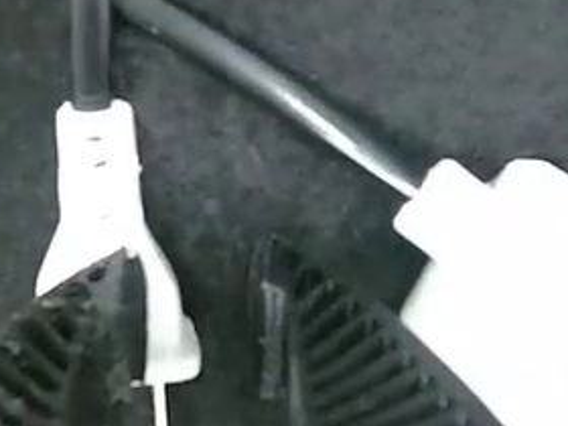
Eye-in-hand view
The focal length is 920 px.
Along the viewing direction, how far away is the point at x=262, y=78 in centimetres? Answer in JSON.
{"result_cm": 10.9}
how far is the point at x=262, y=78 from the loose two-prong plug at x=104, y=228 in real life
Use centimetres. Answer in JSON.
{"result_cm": 3.0}
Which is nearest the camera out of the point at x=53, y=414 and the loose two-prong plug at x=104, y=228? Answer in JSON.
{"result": "point at x=53, y=414"}
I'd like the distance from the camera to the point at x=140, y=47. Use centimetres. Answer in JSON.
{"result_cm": 10.8}
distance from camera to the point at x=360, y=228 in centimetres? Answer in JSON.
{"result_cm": 12.2}
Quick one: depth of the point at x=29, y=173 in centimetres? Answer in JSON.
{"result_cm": 11.6}
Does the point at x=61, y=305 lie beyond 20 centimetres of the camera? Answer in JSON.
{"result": false}
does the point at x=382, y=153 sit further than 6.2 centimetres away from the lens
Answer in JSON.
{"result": true}
